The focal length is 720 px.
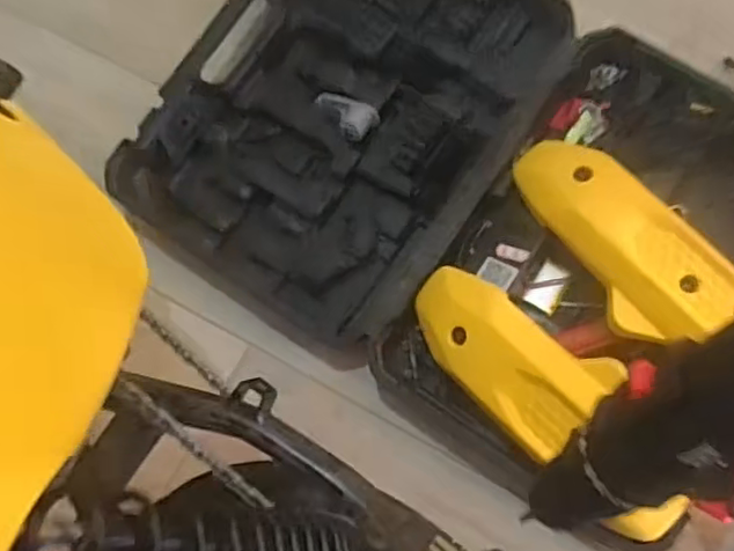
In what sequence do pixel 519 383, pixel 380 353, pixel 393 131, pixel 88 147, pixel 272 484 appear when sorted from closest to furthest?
pixel 272 484
pixel 519 383
pixel 380 353
pixel 393 131
pixel 88 147

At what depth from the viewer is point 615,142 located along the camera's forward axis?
712mm

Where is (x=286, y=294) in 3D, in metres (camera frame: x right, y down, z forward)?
(-0.078, 0.023, 0.763)

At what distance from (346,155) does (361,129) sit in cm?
3.1

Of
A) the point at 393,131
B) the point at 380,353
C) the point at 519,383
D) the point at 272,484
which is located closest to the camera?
the point at 272,484

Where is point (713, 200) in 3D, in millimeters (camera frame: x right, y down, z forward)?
(335, -73, 666)

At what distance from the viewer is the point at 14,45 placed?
0.89 metres

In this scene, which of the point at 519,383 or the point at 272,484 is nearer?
the point at 272,484

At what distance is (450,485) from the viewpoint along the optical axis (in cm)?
69.0

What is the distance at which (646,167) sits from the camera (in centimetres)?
69.9

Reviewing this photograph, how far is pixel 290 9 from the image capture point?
2.709ft

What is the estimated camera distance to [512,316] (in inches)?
25.02

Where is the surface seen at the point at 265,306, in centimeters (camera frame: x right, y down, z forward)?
(-9.9, 3.5, 76.3)

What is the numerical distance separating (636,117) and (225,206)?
0.43 metres

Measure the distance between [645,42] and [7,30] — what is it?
681 millimetres

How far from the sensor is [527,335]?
2.051ft

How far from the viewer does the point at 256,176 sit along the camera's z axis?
2.625ft

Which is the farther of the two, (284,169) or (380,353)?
(284,169)

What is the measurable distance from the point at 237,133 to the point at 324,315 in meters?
0.22

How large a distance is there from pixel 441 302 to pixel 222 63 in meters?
0.36

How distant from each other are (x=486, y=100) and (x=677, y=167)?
0.660ft

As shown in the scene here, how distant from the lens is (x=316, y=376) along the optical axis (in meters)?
0.74
